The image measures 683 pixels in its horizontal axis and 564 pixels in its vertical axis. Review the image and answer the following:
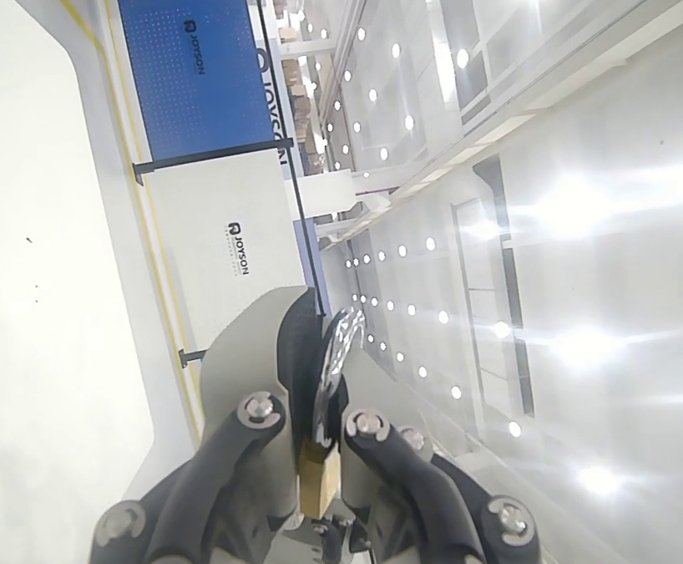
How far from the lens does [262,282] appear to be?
10.340 ft

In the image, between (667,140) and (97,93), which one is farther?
(667,140)

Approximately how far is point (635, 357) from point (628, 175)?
175.6 cm

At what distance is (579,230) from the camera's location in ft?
14.053

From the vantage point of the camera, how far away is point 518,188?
4890 millimetres

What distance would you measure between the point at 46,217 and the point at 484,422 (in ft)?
20.983

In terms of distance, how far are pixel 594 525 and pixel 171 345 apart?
5223 mm

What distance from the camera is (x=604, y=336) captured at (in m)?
4.172

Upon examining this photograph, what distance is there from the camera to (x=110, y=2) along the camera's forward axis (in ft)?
9.518

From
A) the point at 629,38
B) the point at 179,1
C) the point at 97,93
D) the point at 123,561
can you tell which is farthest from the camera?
the point at 629,38

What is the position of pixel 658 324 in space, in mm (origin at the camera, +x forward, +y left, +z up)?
(3717, -2986, -393)

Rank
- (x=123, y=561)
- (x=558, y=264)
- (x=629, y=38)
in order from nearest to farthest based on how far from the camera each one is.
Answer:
(x=123, y=561), (x=629, y=38), (x=558, y=264)

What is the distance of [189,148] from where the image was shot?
3.033m

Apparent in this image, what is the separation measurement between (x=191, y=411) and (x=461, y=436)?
15.645 ft

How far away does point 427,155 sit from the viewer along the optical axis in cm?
591.0

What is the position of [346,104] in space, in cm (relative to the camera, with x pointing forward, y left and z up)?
(699.5, -8.6, 295.1)

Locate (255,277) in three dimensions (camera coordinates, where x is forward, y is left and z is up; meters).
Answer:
(3.141, 0.677, 0.032)

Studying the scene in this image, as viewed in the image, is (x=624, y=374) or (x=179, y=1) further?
(x=624, y=374)

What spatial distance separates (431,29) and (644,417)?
16.281 feet

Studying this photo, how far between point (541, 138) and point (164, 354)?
441.7 cm

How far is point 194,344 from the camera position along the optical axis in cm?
315.5

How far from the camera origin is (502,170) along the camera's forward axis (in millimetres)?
5045

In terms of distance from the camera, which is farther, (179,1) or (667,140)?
(667,140)
